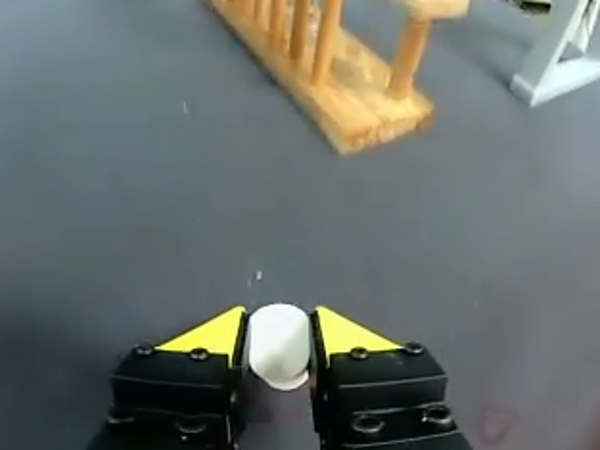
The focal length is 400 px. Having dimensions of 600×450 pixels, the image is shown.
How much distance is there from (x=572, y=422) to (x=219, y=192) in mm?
196

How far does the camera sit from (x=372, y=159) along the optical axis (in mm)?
214

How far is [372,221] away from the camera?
18.8 cm

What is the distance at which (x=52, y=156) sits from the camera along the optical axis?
0.633ft

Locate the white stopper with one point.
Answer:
(278, 351)

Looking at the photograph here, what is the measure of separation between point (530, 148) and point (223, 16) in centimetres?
26.2

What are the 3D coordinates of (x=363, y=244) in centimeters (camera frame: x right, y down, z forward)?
(2.8, 0.9, 18.0)

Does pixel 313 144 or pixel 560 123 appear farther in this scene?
pixel 560 123

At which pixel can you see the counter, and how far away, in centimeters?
(83, 198), 17.9 centimeters

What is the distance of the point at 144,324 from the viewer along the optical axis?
14.6 centimetres

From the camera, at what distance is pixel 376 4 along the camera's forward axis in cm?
35.9

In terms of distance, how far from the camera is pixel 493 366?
14.6 cm

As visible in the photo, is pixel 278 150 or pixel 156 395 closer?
pixel 156 395

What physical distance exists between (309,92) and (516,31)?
0.308 m

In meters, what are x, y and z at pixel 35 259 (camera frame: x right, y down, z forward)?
(-0.118, 0.020, 0.155)

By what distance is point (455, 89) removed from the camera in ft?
0.885

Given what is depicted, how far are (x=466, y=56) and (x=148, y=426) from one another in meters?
0.345

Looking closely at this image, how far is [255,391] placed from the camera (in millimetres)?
136

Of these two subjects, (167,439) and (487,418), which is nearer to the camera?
(167,439)
